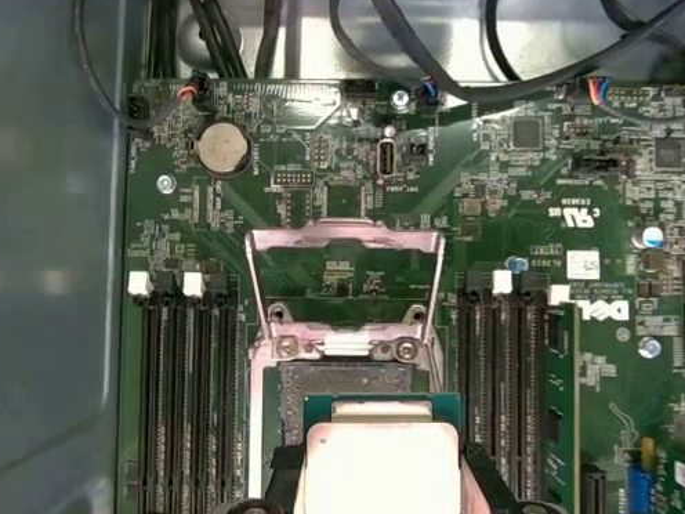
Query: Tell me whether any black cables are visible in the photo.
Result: Yes, black cables are visible.
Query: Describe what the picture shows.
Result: A gripper holds a processor over the open socket of a green Dell circuit board, with memory slots on both sides and black cables along the top.
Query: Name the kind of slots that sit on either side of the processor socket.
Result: Memory slots
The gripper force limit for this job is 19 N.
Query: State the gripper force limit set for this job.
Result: The gripper force limit is 19 N.
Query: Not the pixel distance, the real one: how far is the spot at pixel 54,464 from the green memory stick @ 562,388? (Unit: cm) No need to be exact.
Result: 17 cm
